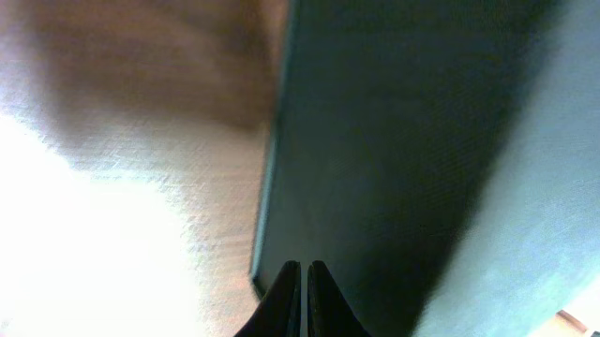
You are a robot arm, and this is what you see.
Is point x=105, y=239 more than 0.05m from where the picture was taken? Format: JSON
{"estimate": true}
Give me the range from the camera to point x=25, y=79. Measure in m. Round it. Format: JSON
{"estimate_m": 0.08}
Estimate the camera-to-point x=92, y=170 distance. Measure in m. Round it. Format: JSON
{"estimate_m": 0.10}
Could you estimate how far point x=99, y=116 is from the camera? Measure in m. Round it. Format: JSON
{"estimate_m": 0.09}
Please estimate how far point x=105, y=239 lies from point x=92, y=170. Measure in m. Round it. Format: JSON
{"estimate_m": 0.03}
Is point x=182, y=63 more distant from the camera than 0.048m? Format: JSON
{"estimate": true}
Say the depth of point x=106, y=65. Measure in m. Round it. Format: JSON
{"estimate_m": 0.09}
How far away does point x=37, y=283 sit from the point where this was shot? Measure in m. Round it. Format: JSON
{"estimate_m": 0.10}
